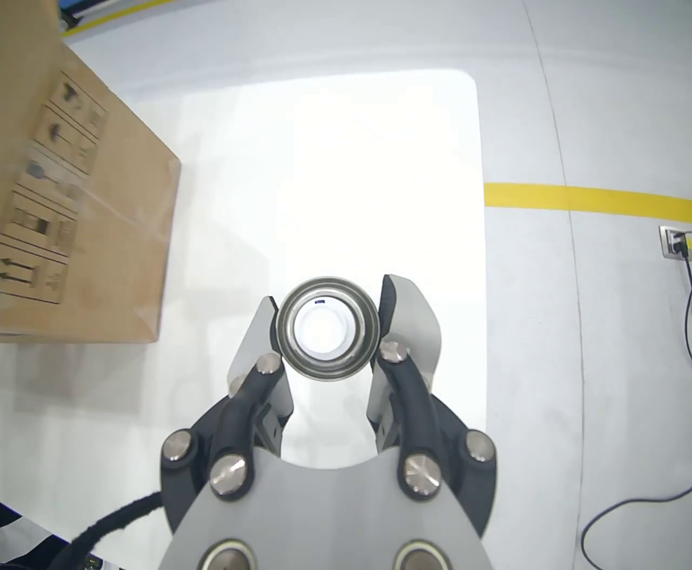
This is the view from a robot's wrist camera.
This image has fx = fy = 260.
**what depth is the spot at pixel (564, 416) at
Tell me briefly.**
About 695 mm.

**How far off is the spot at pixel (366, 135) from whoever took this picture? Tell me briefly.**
Roughly 295 mm.

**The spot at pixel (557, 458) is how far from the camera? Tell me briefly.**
673 mm or so.

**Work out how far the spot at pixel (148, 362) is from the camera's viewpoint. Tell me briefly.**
Estimated at 285 mm.

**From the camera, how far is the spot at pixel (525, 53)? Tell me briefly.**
Roughly 1051 mm from the viewpoint.

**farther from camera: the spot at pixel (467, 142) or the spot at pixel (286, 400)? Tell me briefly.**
Looks like the spot at pixel (467, 142).

